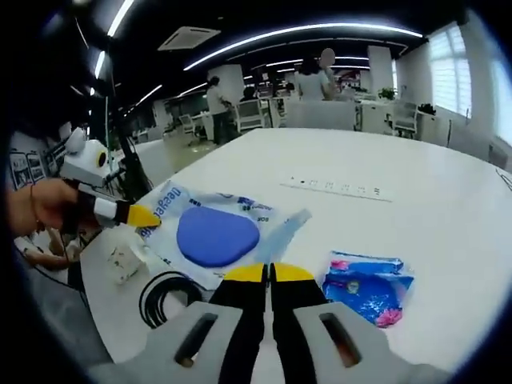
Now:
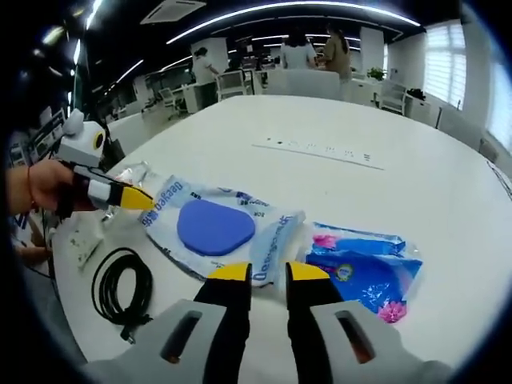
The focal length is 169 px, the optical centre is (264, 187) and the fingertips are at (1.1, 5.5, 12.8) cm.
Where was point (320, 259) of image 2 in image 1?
[335, 277]
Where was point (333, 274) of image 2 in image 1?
[344, 288]
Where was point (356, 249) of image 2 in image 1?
[361, 269]
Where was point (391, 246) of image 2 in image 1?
[392, 267]
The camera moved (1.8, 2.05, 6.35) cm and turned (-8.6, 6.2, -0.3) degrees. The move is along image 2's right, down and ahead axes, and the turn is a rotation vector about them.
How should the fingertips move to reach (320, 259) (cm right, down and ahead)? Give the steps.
In image 1: (335, 277)
Lens distortion: too large to triangulate
Estimated depth ≈ 13.7 cm
Right of the camera ≈ 5.1 cm
Down from the camera ≈ 6.5 cm
From the fingertips = (right, down, depth) − fingertips = (5.1, 6.5, 13.7) − (1.1, 5.5, 12.8) = (4.0, 1.0, 0.9) cm
Between the fingers? maybe
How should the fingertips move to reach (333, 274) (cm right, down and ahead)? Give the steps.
In image 1: (344, 288)
Lens distortion: too large to triangulate
Estimated depth ≈ 13.9 cm
Right of the camera ≈ 6.7 cm
Down from the camera ≈ 8.5 cm
From the fingertips = (right, down, depth) − fingertips = (6.7, 8.5, 13.9) − (1.1, 5.5, 12.8) = (5.6, 3.0, 1.1) cm
Between the fingers? no
